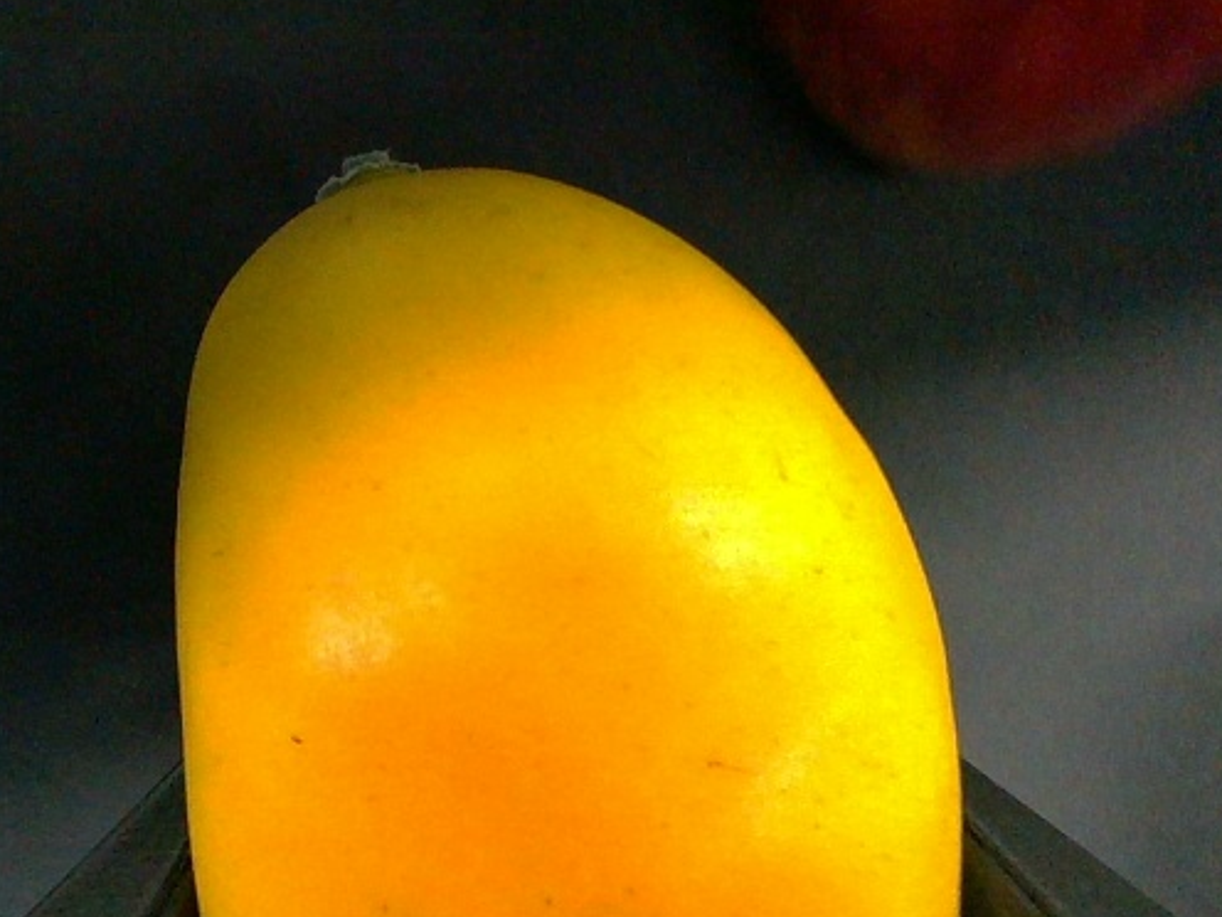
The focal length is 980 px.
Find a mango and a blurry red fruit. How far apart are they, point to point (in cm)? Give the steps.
Mango: pixel (565, 669), depth ≈ 6.4 cm
Blurry red fruit: pixel (1008, 13), depth ≈ 11.8 cm
Offset in the image plane ≈ 9.2 cm
Depth offset = 11.8 - 6.4 = 5.4 cm
Straight-line distance = √(offset in the image plane² + depth offset²) = √(9.2² + 5.4²) = 10.7 cm
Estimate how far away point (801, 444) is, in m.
0.070
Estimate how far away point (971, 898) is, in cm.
7.7
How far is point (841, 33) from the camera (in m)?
0.139
